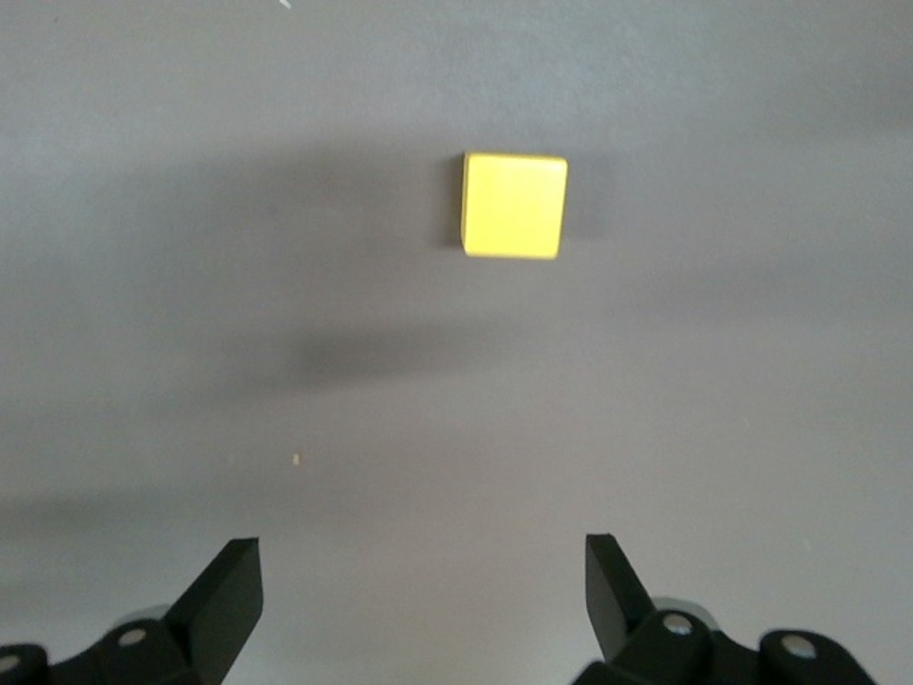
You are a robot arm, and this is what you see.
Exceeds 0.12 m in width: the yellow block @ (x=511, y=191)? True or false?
False

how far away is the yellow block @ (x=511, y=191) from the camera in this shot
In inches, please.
10.8 in

